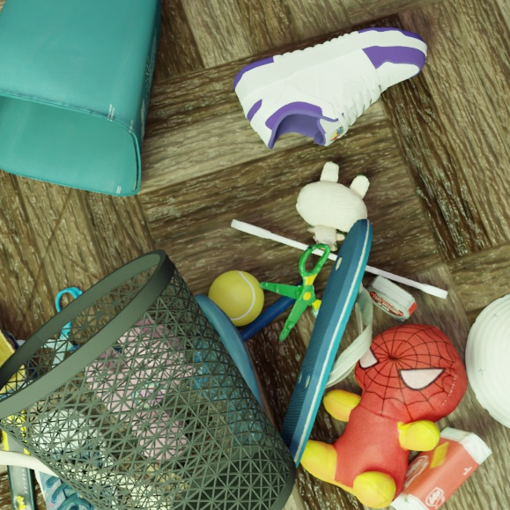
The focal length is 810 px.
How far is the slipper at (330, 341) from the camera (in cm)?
87.4
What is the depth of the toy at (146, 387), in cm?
90.0
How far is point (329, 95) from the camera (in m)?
0.94
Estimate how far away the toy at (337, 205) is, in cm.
97.7
